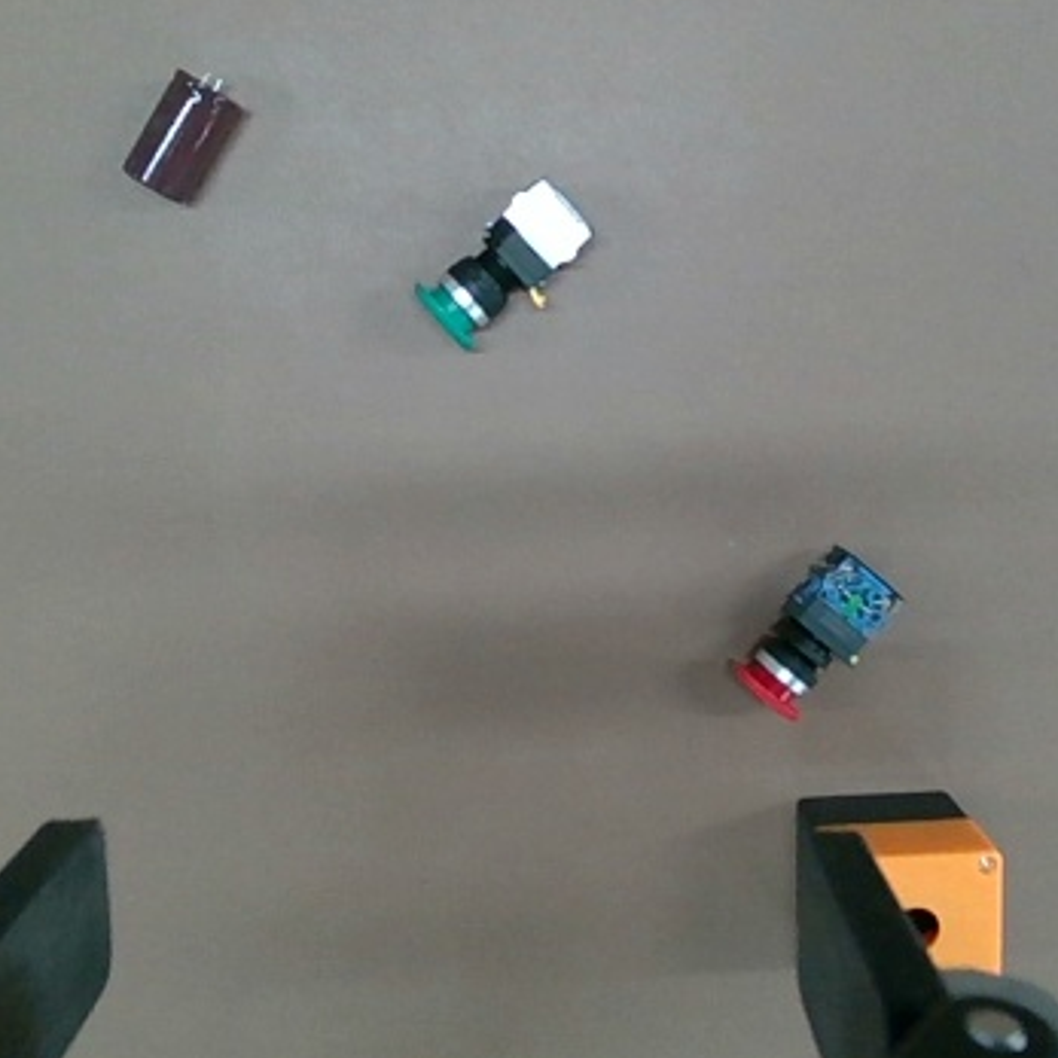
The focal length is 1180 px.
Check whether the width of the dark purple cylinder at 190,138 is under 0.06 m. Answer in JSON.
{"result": true}
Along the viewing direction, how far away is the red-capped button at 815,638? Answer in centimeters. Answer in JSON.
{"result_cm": 54.3}
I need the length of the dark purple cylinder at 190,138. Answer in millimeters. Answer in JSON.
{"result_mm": 53}
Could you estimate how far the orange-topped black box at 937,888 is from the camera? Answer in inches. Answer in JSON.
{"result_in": 20.4}
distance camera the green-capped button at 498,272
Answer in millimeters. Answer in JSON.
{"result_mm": 521}
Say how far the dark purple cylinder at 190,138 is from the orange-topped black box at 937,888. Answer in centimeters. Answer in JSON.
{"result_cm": 46.3}
